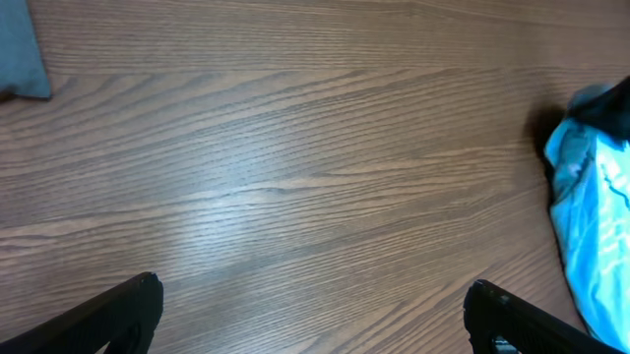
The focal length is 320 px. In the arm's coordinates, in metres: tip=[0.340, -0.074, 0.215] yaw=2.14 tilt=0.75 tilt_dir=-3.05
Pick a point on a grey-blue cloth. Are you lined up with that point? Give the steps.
Grey-blue cloth: at (23, 73)
Spot straight below the gripper: (219, 255)
Offset right in the picture ≈ -0.155 m
Offset up in the picture ≈ 0.135 m
Picture right, in the arm's axes = (cos(yaw), sin(yaw)) = (cos(2.14), sin(2.14)) = (-0.539, 0.842)
Picture up, in the arm's axes = (-sin(yaw), cos(yaw)) = (-0.842, -0.539)
Move = offset right · picture right + offset up · picture up = -0.155 · (-0.539, 0.842) + 0.135 · (-0.842, -0.539) = (-0.030, -0.203) m
Goal = tip + move = (0.340, -0.074) + (-0.030, -0.203) = (0.310, -0.277) m
Length of the move = √((-0.030)² + (-0.203)²) = 0.205 m
Lined up (within 0.02 m)? 0.205 ≥ 0.02, so no
